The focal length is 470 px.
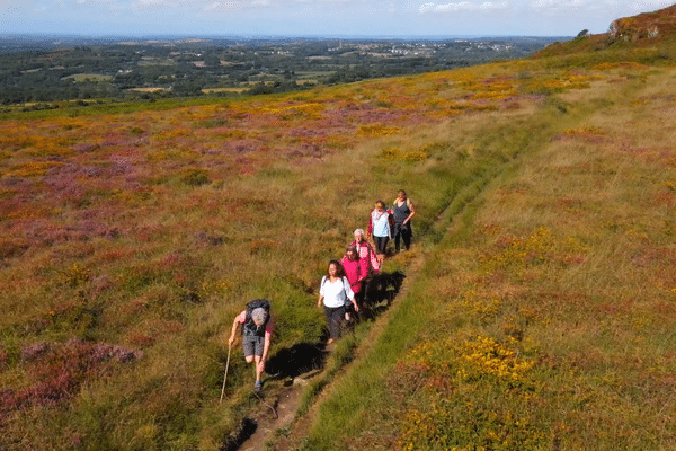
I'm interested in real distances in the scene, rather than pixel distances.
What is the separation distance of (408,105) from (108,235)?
107 ft

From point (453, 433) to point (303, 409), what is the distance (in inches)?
105

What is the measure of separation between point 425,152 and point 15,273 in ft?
59.7

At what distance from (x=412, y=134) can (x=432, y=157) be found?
5.95 metres

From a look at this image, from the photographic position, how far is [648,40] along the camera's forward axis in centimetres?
6875

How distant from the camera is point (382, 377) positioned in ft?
26.5

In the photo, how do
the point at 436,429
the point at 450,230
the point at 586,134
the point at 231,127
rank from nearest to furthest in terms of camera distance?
the point at 436,429, the point at 450,230, the point at 586,134, the point at 231,127

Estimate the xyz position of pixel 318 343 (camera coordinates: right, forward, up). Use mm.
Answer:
(-425, 10172, -2540)

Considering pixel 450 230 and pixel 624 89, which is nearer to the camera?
pixel 450 230

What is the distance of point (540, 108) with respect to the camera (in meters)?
33.6

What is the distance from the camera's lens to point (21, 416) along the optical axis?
7.15 m

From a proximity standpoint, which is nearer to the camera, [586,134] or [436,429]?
[436,429]

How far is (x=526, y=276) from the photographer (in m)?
11.3

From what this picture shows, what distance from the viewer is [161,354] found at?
897 cm

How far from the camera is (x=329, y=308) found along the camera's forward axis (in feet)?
32.1

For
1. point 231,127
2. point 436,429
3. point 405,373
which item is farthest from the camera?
point 231,127

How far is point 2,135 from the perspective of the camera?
37750 mm

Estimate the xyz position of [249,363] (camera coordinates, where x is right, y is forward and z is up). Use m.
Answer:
(-1.72, 9.19, -2.69)

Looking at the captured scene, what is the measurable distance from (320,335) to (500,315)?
12.5 ft

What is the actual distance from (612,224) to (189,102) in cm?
6701

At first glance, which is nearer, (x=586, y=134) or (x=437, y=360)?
(x=437, y=360)

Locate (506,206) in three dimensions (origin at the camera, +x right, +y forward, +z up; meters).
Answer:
(5.84, 16.34, 0.64)

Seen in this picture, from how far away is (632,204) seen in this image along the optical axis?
16.0 meters
